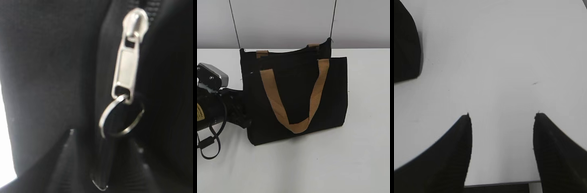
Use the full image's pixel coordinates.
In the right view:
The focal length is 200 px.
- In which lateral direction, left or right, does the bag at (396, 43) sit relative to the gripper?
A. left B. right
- A.
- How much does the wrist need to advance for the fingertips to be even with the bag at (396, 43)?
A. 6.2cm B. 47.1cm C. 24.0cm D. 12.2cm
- C.
